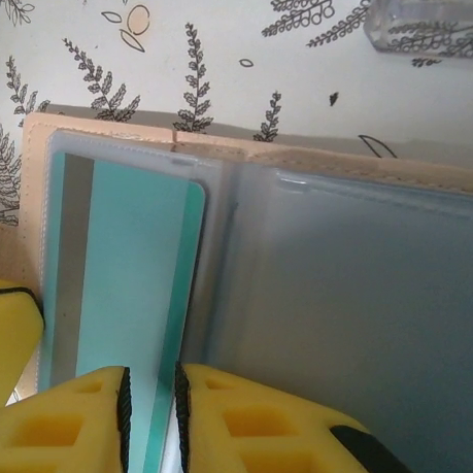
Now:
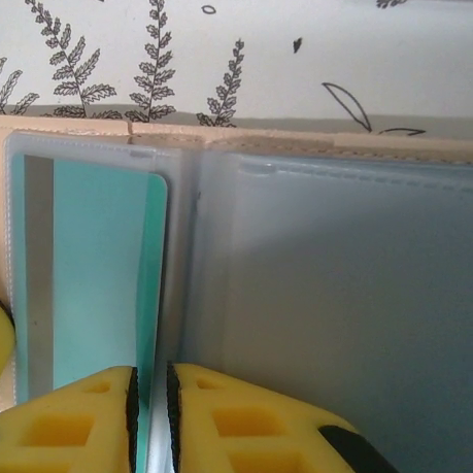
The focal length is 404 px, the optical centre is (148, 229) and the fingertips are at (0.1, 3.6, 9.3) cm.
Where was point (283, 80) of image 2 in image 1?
[320, 130]
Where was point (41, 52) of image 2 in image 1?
[83, 96]
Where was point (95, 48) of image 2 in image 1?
[135, 95]
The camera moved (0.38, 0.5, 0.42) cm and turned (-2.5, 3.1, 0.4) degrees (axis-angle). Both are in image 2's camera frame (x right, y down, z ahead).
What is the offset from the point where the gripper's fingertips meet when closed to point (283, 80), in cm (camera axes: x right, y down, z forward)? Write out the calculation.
Same point in image 1: (320, 130)
Lens distortion: small
Without the rotation = (320, 130) rotated by (2.5, -3.1, -0.4) degrees = (296, 112)
Disparity in y = 112 - 80 = 32 px
Pixels from centre = 112 - 229 = -117 px
Depth = (focal length * move down - pixels from centre * move ahead) / disparity = (404 * 0.5 - (-117) * 0.42) / 32 = (202 - (-49.14)) / 32 = 251.14 / 32 = 7.8 cm
Right of the camera = (x - centre x) * depth / focal length = (283 - 148) * 7.8 / 404 = 2.6 cm
Down from the camera = (y - centre y) * depth / focal length = (80 - 229) * 7.8 / 404 = -2.9 cm
Offset = (right, down, depth) - fingertips = (2.6, -2.9, 7.8) - (0.1, 3.6, 9.3) = (2.5, -6.5, -1.5) cm
Would closing now pinch that exact spot? no
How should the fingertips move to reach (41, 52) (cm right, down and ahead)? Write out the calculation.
Same point in image 1: (83, 96)
Lens distortion: small
Without the rotation = (83, 96) rotated by (2.5, -3.1, -0.4) degrees = (58, 75)
Disparity in y = 75 - 52 = 23 px
Pixels from centre = 75 - 229 = -154 px
Depth = (focal length * move down - pixels from centre * move ahead) / disparity = (404 * 0.5 - (-154) * 0.42) / 23 = (202 - (-64.68)) / 23 = 266.68 / 23 = 11.6 cm
Right of the camera = (x - centre x) * depth / focal length = (41 - 148) * 11.6 / 404 = -3.1 cm
Down from the camera = (y - centre y) * depth / focal length = (52 - 229) * 11.6 / 404 = -5.1 cm
Offset = (right, down, depth) - fingertips = (-3.1, -5.1, 11.6) - (0.1, 3.6, 9.3) = (-3.2, -8.7, 2.3) cm
Would closing now pinch that exact spot? no
